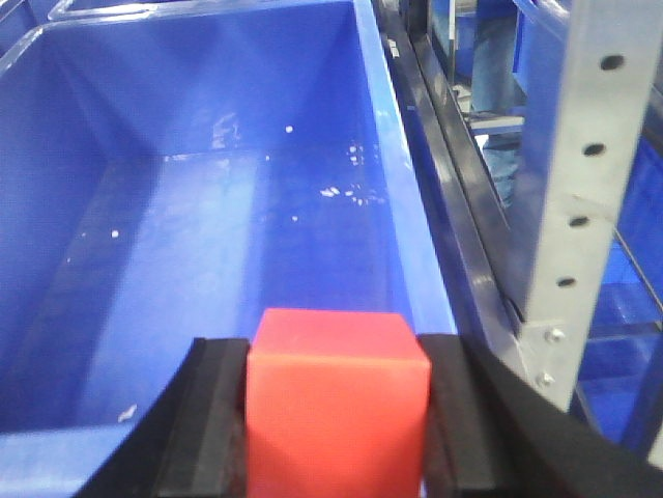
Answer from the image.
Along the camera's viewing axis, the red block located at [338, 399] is 96 millimetres out.
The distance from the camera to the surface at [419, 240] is 258 millimetres.
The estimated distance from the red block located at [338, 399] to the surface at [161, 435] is 31 millimetres.
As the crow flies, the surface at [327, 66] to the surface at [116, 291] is 316 millimetres.
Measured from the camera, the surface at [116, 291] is 477 millimetres away.
